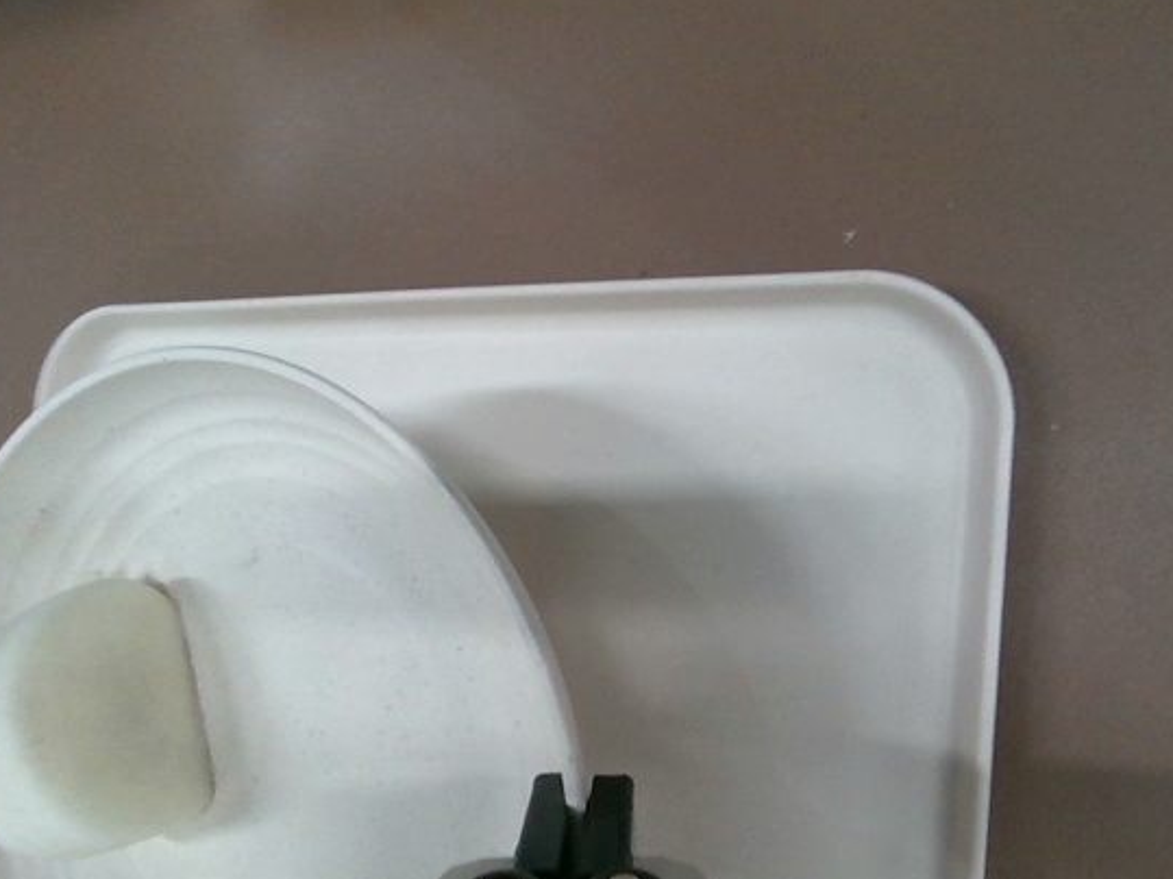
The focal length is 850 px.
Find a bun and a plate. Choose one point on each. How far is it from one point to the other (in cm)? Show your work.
Bun: at (79, 721), depth ~ 17.6 cm
Plate: at (329, 579), depth ~ 18.8 cm
Gap across the image ~ 5.7 cm
Depth gap = 18.8 - 17.6 = 1.2 cm
Straight-line distance = sqrt(gap across the image**2 + depth gap**2) = sqrt(5.7**2 + 1.2**2) = 5.8 cm
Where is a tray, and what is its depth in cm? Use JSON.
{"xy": [808, 553], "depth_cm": 20.3}
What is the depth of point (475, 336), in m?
0.239
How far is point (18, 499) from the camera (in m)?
0.187
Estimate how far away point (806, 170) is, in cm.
21.0
